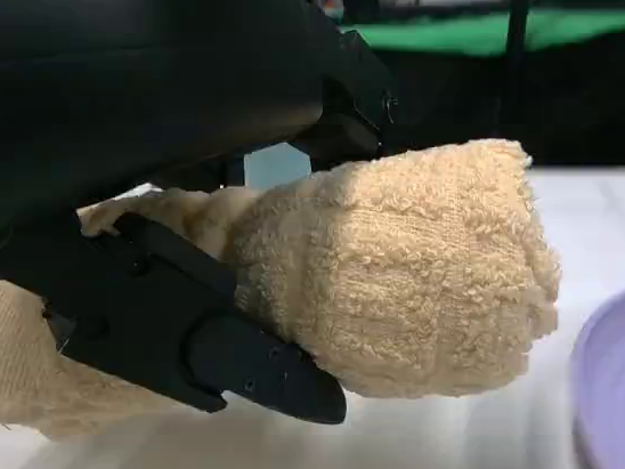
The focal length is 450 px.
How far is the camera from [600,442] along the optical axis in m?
0.143

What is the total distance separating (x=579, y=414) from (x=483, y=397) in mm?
43

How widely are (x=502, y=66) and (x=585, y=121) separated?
0.141 m

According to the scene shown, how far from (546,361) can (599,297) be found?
63mm

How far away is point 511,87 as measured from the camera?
652 millimetres

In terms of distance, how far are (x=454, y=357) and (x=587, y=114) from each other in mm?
651

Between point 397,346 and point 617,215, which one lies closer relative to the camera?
point 397,346

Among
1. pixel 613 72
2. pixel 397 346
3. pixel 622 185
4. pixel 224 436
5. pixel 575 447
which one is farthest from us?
pixel 613 72

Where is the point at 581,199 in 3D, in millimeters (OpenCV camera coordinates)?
(209, -28, 339)

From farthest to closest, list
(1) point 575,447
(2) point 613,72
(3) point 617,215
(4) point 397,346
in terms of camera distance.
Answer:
(2) point 613,72, (3) point 617,215, (1) point 575,447, (4) point 397,346

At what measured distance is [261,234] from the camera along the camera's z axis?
109 mm

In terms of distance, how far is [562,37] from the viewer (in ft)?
2.029

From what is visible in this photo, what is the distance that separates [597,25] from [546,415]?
0.665 meters

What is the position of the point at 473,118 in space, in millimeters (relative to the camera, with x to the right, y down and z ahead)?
(244, -177, 668)

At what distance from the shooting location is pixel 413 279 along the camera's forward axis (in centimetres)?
9.5

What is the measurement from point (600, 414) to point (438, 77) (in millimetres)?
586

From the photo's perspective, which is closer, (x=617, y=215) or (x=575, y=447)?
(x=575, y=447)

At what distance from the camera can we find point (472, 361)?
0.097 meters

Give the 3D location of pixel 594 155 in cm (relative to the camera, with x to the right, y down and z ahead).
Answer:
(39.8, -11.2, 61.4)

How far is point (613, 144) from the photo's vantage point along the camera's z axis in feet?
1.975

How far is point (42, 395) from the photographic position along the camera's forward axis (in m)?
0.109

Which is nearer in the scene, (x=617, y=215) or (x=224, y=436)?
(x=224, y=436)

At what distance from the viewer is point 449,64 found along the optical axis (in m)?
0.648
